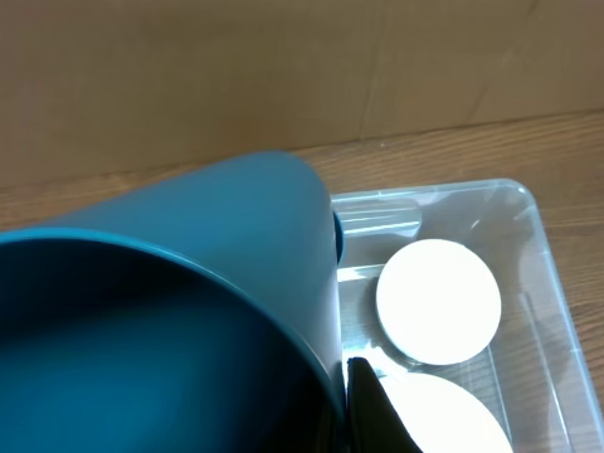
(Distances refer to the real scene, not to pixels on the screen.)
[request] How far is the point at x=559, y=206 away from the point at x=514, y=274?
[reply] 181 millimetres.
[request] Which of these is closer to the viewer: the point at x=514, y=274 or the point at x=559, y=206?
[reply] The point at x=514, y=274.
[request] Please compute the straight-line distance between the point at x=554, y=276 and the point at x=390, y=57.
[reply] 254 millimetres.
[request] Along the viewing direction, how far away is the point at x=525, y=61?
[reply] 421 millimetres.
